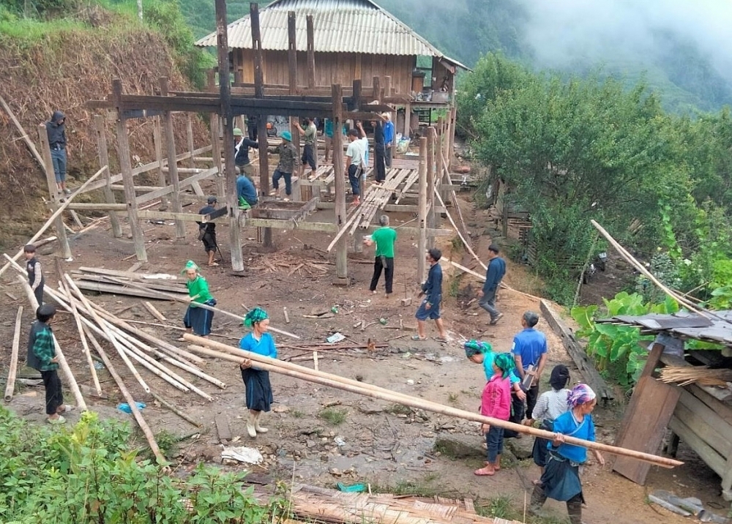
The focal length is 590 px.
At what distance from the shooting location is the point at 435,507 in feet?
16.4

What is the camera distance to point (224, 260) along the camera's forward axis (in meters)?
12.3

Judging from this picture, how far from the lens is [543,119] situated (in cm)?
1473

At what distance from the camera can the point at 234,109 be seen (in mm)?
10531

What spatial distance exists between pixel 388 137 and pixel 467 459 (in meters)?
9.04

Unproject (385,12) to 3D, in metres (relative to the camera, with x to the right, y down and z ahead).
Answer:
(0.71, -9.11, 21.56)

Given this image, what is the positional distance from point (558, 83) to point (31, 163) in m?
14.2

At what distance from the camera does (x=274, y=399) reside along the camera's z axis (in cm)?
752

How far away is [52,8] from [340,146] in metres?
13.0

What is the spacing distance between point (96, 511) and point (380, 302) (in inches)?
280

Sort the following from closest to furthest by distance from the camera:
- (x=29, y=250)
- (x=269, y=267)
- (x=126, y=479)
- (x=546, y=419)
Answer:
(x=126, y=479) → (x=546, y=419) → (x=29, y=250) → (x=269, y=267)

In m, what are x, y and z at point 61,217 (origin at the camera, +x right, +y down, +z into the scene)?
(-6.16, -0.90, 11.94)

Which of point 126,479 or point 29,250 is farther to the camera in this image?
point 29,250

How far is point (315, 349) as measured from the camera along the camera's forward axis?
8.84 meters

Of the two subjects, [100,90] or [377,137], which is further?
[100,90]

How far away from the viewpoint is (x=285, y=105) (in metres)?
10.1

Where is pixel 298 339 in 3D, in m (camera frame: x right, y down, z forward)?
(-1.06, 1.21, 9.21)

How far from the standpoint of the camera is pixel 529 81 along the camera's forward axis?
23.4 meters

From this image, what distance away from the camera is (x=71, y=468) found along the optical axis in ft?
14.0

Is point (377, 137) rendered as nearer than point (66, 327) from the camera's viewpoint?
No

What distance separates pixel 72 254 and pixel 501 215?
12.3 metres

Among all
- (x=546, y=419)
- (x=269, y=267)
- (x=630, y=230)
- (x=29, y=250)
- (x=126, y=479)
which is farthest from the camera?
(x=630, y=230)

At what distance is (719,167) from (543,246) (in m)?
9.53
